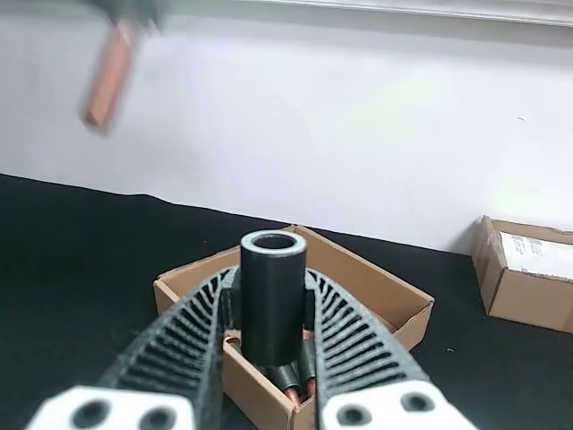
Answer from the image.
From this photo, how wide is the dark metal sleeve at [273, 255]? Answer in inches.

0.7 inches

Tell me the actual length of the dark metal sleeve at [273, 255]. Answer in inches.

1.6 inches

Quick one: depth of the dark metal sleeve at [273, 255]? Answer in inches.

4.4 inches

